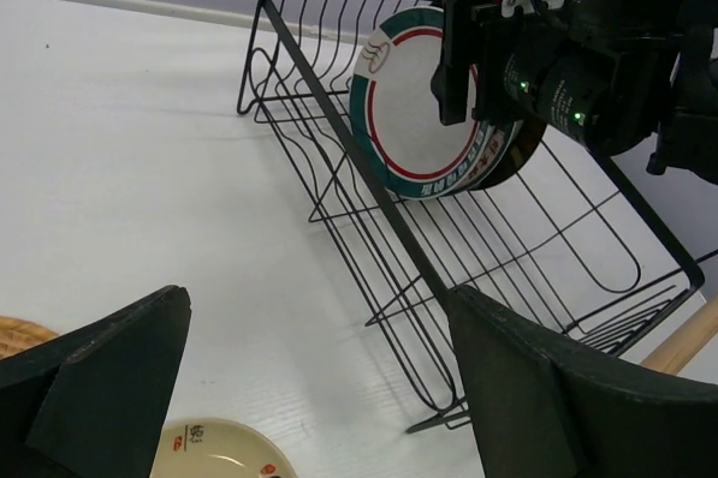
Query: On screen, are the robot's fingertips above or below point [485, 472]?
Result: above
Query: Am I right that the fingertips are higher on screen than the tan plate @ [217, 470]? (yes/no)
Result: yes
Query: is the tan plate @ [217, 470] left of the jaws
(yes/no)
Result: yes
